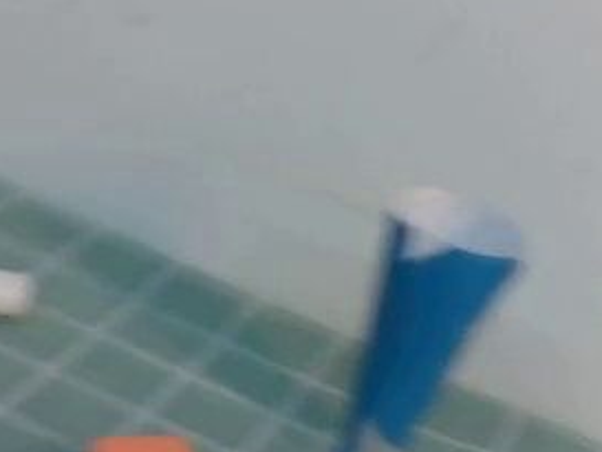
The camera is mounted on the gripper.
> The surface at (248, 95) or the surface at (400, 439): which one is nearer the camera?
surface at (400, 439)
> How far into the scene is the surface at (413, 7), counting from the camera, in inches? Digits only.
24.3
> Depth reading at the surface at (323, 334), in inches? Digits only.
26.6
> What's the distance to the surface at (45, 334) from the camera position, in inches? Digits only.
24.1
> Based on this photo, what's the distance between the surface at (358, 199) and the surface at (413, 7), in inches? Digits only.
3.9
